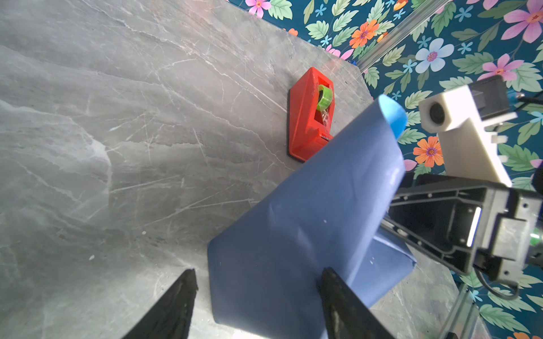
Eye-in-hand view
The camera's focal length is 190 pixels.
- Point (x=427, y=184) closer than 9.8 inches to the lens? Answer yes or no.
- Yes.
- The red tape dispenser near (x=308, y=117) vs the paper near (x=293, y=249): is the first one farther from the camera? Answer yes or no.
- Yes.
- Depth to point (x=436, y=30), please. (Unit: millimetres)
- About 564 millimetres.
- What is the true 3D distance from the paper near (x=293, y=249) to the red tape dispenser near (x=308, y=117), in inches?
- About 9.9 inches.
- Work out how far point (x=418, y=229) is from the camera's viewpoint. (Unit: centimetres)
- About 15.5 centimetres.
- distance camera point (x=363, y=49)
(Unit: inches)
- About 26.2 inches.
